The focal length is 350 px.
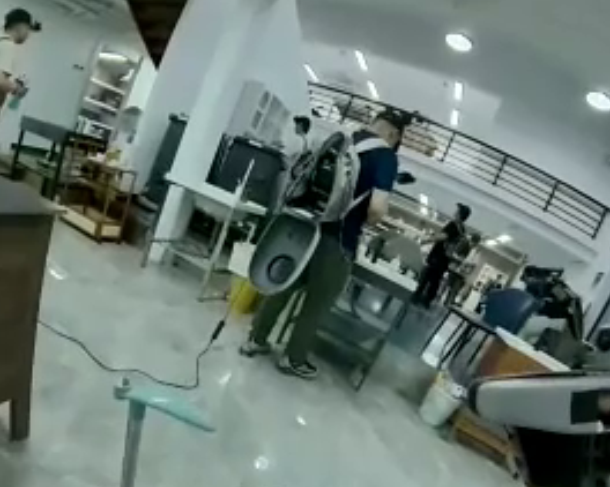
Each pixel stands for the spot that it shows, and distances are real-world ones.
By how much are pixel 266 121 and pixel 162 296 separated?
3306mm

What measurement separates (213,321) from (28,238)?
66.51 inches

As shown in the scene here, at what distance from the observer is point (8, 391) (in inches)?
27.40

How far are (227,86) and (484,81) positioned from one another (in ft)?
17.367

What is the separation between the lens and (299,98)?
18.475 feet

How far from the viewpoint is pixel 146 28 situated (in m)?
4.296

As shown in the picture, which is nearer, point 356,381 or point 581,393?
point 581,393

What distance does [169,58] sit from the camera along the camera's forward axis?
331.1 centimetres

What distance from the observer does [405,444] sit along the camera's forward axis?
1734 millimetres

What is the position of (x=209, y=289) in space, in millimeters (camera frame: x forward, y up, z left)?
(2811, -368, 795)

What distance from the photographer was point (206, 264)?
8.901ft

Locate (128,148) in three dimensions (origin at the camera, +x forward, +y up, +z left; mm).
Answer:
(2960, 902, 1555)

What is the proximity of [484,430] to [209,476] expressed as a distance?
75.55 inches

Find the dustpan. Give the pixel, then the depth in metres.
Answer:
[130, 430], 0.344 metres

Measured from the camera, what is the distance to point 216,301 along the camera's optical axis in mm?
2640

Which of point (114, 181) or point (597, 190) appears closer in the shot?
point (114, 181)

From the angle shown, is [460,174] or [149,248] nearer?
[149,248]

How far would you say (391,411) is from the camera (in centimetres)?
206.0
